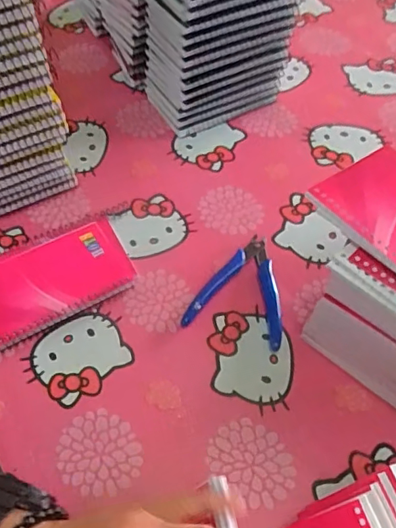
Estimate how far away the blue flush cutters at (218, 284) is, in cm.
45.8
